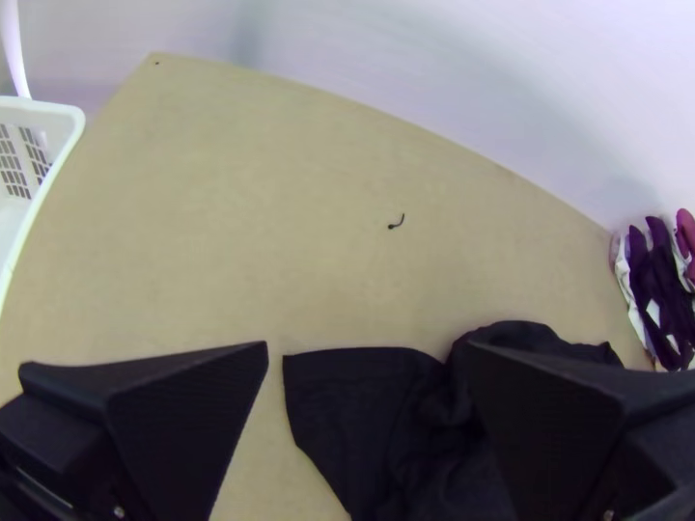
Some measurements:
**is point <248, 254> more distant from the lens than point <239, 408>
(yes/no)**
Yes

**closest to cam between point <530, 469> and point <185, 293>?**
Looks like point <530, 469>.

**camera to point <105, 172> distance pls
A rough figure will do.**
Point <105, 172> sits about 28 cm away.

**Which is further into the scene, point <255, 323> or point <501, 447>?**
Point <255, 323> is the more distant one.

**Can you estimate how far point <530, 469> is from point <239, 408>? A rough figure will do.**
That's roughly 8 cm.

**Now find how far point <255, 323> is from point <501, 447>. A rough figure will do.**
The distance is about 24 cm.

